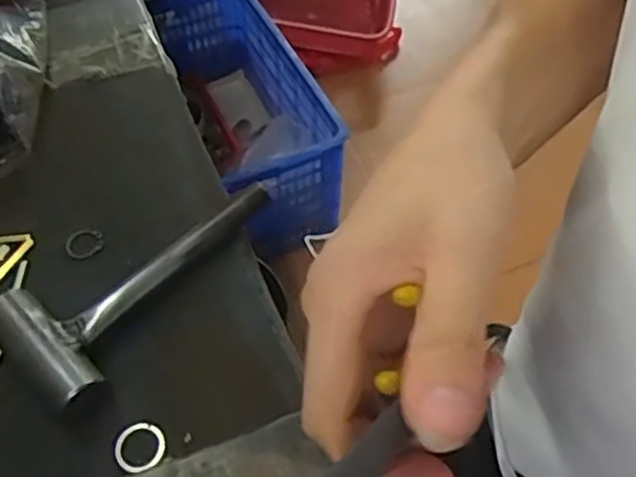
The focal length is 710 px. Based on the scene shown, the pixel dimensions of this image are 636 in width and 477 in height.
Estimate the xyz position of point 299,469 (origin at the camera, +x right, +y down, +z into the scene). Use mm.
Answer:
(-9, 111, 346)

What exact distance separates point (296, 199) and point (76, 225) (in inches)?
29.48

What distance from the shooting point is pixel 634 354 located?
314 millimetres

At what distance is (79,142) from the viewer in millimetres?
505

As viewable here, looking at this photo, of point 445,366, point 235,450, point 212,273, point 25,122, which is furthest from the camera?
point 25,122

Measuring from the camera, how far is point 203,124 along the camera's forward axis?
1.427 m

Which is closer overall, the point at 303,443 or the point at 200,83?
the point at 303,443

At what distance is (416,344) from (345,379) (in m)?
0.029

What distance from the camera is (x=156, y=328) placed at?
0.403 metres

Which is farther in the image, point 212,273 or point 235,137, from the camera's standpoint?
point 235,137

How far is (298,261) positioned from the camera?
1267mm

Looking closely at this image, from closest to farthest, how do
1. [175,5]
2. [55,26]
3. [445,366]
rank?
1. [445,366]
2. [55,26]
3. [175,5]

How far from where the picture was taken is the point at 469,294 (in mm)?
241

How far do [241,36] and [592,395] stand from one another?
122.8 centimetres

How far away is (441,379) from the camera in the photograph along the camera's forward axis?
8.82 inches

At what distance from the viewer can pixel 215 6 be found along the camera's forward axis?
138.9 cm

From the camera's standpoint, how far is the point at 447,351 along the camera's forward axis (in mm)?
228

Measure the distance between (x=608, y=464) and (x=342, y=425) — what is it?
0.554 ft

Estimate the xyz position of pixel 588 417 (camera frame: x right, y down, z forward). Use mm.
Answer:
(130, 86, 344)

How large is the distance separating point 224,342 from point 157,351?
37 millimetres

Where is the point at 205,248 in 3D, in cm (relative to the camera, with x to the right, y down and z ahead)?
(-6.7, 0.6, 42.7)

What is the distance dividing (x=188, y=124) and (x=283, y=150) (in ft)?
2.409

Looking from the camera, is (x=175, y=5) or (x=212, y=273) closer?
(x=212, y=273)
